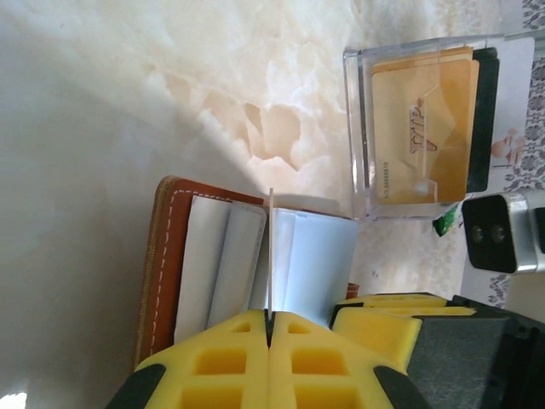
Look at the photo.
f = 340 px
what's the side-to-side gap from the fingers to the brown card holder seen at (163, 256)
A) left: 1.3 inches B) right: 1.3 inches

A

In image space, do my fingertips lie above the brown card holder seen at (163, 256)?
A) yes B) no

B

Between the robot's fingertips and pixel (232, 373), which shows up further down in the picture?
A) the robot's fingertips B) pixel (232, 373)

B

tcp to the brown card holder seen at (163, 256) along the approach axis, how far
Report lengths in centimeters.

1.6 centimeters

